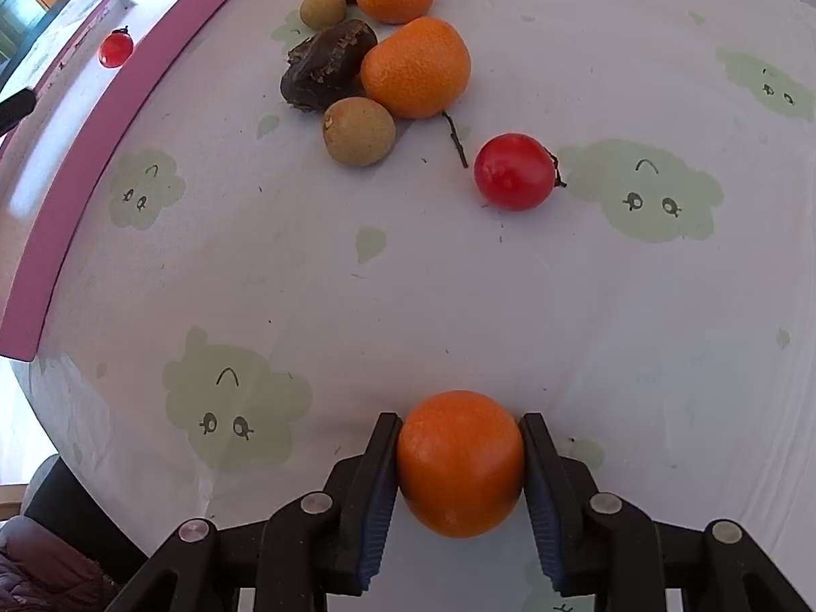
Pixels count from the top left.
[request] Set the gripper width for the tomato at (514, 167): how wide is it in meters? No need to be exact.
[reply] 0.03
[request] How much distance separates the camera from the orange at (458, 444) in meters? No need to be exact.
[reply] 0.10
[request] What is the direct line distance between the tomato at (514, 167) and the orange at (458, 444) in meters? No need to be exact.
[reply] 0.08
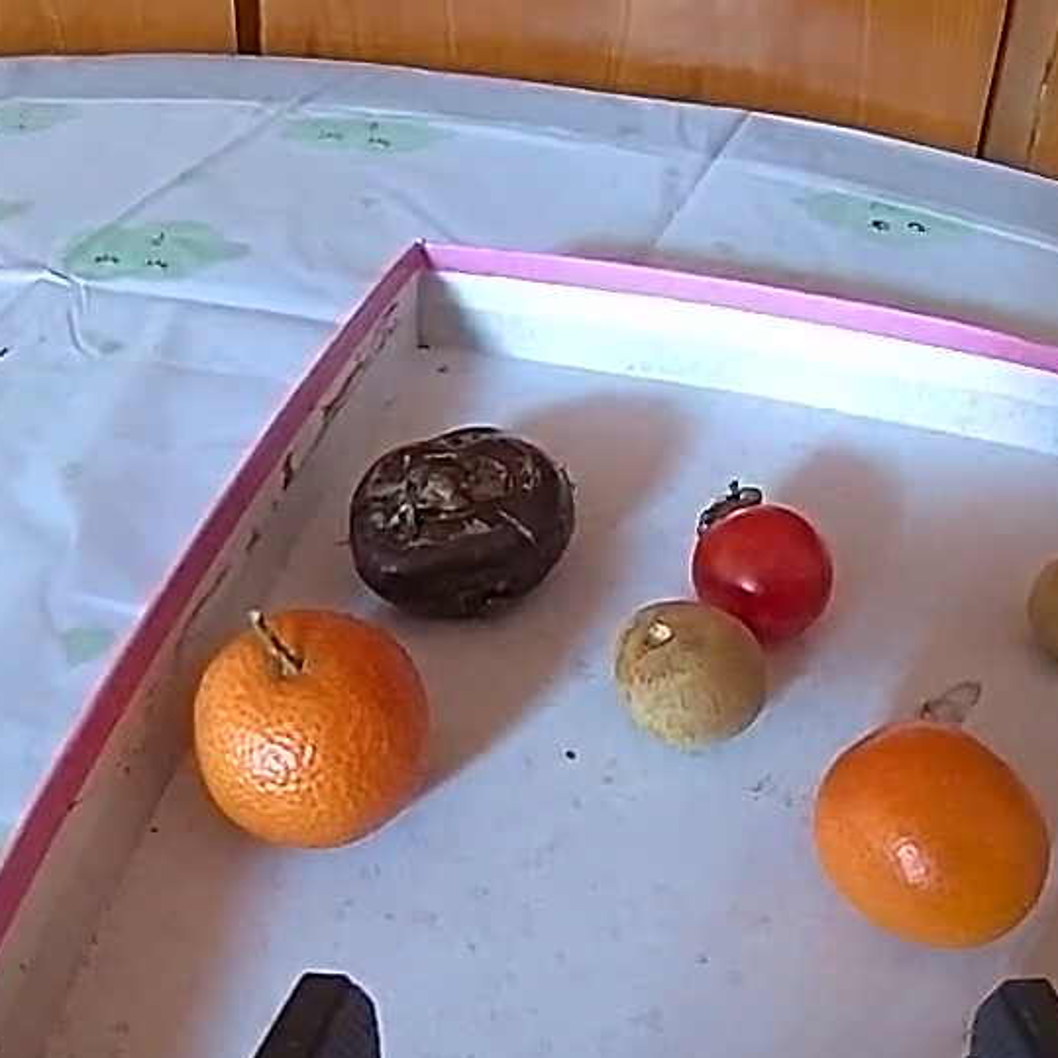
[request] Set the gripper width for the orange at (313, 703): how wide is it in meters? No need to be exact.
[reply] 0.04
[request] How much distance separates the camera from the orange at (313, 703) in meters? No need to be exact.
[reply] 0.18
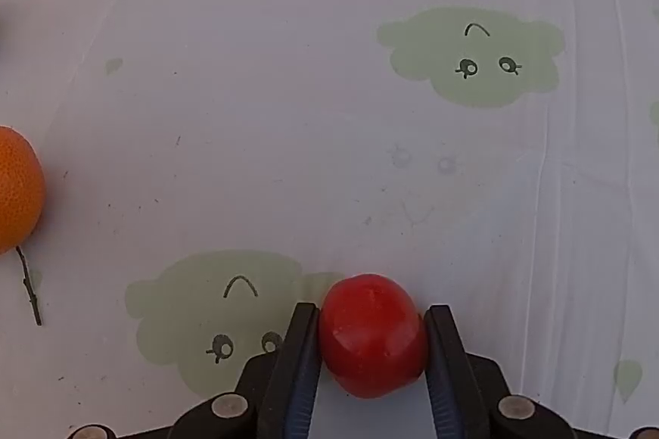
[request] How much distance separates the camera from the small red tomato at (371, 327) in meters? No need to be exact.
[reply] 0.11
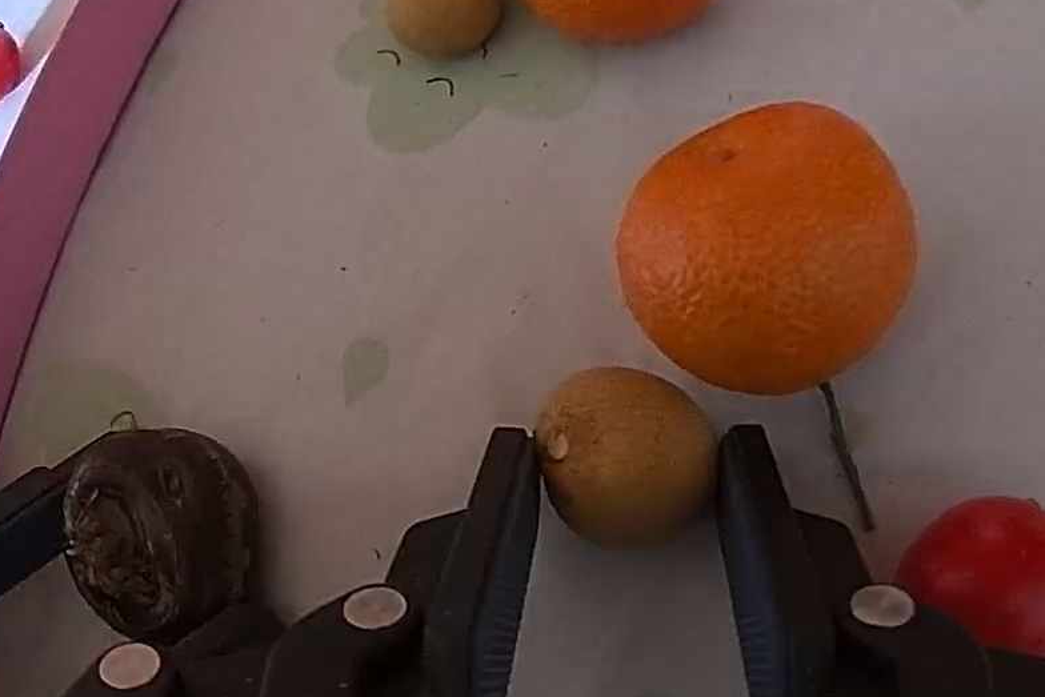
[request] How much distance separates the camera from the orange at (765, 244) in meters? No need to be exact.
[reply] 0.10
